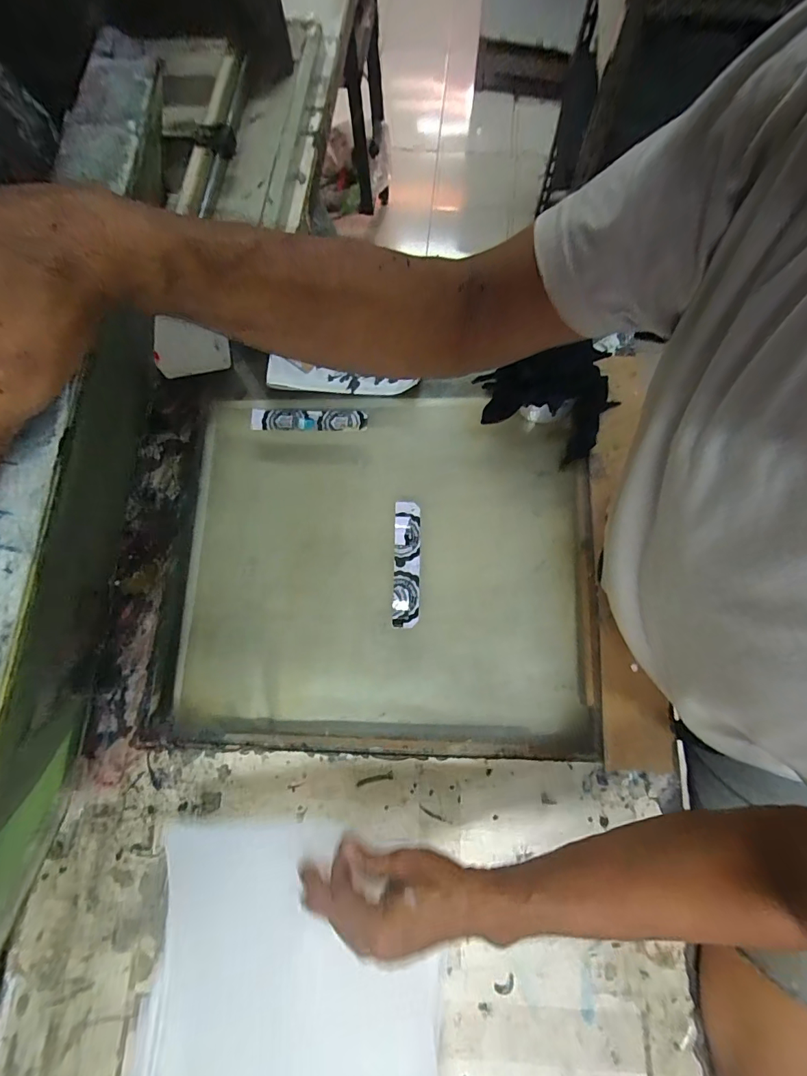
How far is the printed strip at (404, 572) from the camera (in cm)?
54.7
